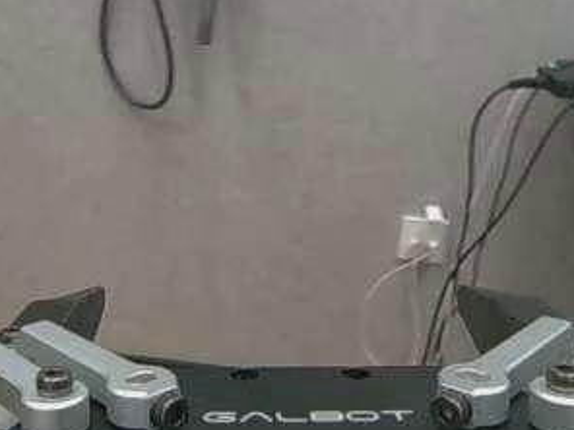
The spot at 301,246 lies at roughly 1.50 m from the camera.
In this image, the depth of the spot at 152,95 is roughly 1.41 m.
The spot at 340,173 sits 1.43 m from the camera.
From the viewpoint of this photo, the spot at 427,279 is 1.49 m away.
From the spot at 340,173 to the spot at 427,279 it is 0.27 m.
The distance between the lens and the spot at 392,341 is 1.56 m.
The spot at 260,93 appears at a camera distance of 1.38 m.
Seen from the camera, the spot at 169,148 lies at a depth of 1.45 m.
